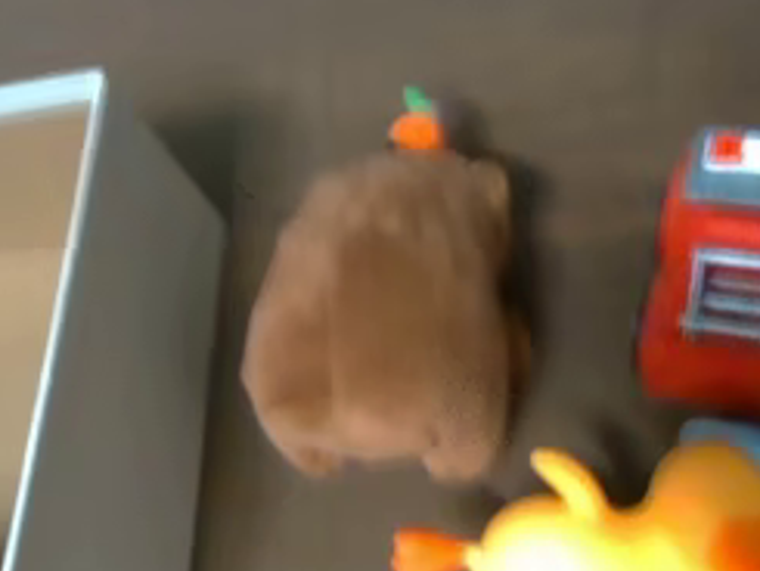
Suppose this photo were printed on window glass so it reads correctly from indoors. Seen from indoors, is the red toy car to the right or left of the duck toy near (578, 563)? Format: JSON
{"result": "right"}
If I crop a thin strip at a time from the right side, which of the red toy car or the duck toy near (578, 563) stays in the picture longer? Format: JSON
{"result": "the duck toy"}
